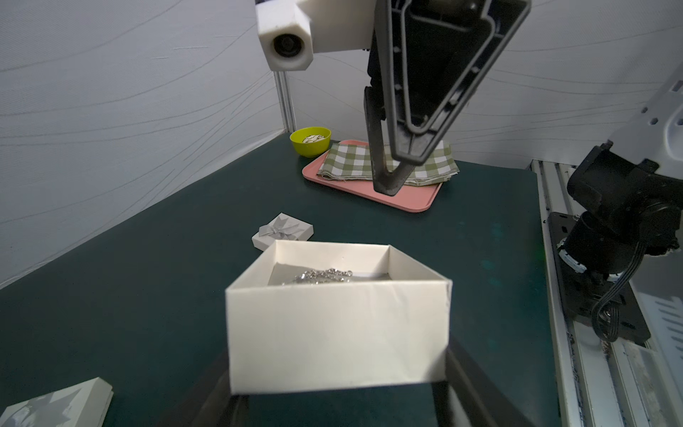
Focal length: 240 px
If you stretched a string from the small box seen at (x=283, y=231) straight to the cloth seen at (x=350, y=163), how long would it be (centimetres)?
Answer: Around 27.2 cm, point to point.
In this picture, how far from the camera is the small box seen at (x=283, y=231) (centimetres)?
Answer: 39.9 cm or so.
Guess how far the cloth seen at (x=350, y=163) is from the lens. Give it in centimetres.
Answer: Close to 59.8 cm.
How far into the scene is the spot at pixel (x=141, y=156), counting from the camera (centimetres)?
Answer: Depth: 51.5 cm.
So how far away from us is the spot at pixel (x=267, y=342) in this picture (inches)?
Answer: It's about 2.7 in away.
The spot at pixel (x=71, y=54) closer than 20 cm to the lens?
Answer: No
